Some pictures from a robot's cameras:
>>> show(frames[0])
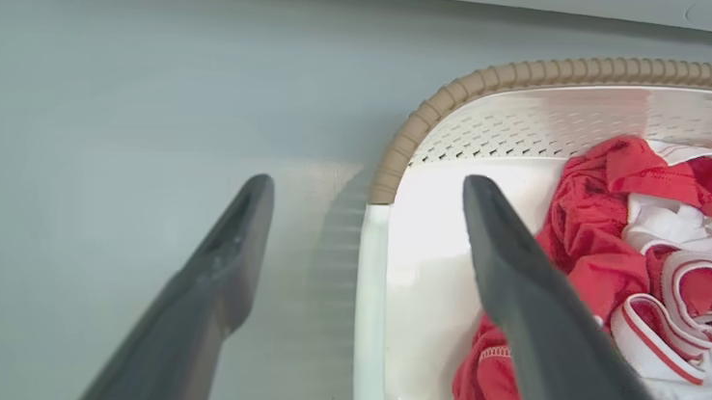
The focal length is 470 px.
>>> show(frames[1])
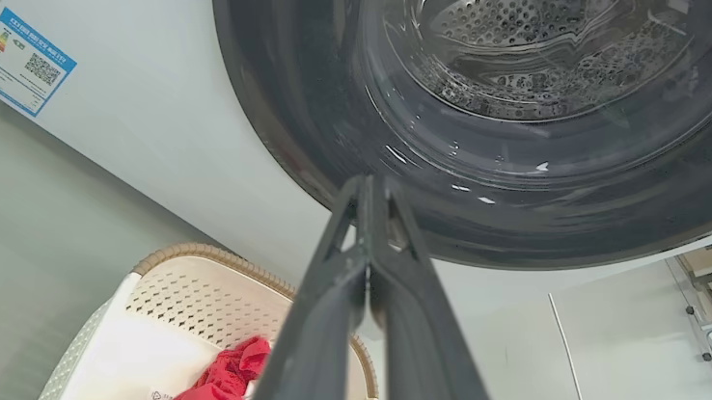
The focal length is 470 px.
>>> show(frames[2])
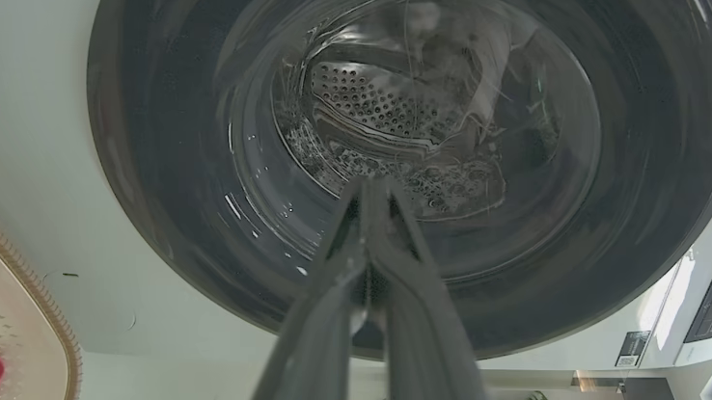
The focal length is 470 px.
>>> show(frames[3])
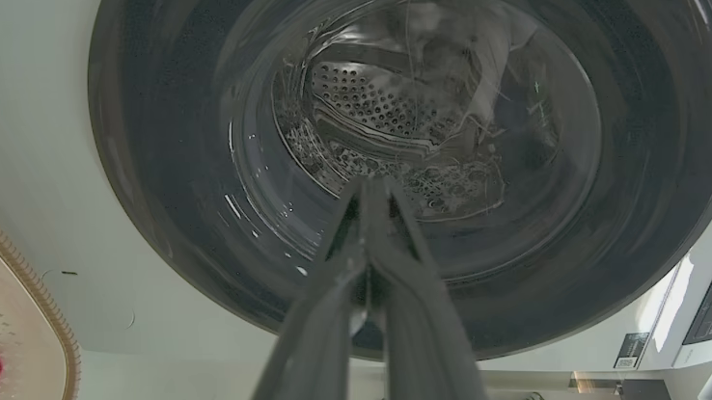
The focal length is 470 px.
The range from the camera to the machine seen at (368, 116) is 42.7 cm.
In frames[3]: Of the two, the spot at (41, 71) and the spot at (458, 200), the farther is the spot at (458, 200).
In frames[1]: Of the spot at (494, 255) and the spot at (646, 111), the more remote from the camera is the spot at (494, 255).
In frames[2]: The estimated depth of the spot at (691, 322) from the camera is 51.8 cm.
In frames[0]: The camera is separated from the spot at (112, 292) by 27.7 cm.
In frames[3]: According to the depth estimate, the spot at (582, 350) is 51.4 cm from the camera.
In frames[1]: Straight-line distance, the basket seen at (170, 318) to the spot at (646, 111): 50.5 cm.
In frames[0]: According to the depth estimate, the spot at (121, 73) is 29.6 cm from the camera.
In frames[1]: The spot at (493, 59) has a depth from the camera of 41.7 cm.
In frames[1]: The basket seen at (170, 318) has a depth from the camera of 50.5 cm.
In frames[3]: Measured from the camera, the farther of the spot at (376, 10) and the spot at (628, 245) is the spot at (628, 245).
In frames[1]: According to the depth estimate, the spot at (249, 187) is 53.2 cm from the camera.
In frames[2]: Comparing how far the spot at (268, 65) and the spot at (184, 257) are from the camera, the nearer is the spot at (268, 65).
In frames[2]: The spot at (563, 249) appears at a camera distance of 42.9 cm.
